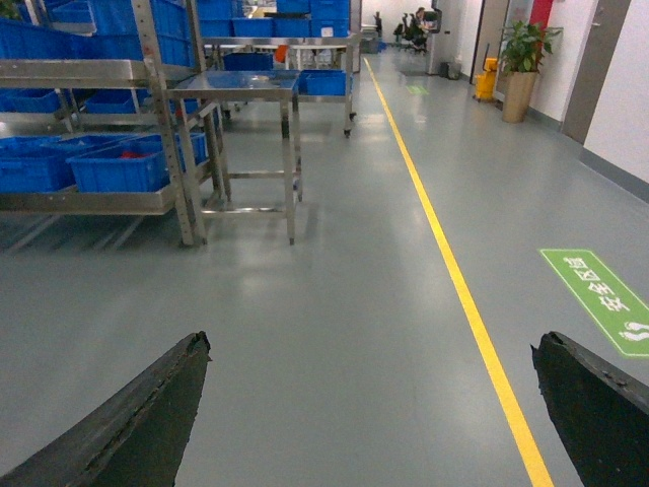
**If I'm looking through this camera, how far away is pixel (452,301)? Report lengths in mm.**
1726

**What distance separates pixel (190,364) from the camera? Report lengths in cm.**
8.8

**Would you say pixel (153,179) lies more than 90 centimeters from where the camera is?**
Yep.

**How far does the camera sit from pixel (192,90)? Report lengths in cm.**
174.5

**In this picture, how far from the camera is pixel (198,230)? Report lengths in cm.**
211.8

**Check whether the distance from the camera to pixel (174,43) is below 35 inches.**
Nope.

